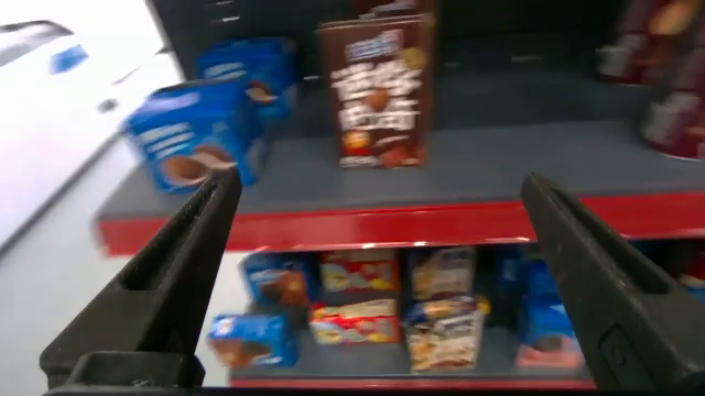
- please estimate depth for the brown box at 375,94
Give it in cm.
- Approximately 33.3 cm
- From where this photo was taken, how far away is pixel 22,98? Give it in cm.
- Approximately 189.1 cm
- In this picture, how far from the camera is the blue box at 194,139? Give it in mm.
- Approximately 354 mm
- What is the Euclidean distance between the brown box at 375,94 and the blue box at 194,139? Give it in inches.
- Approximately 7.2 in
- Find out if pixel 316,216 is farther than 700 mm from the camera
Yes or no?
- No
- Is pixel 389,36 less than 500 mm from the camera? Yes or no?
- Yes
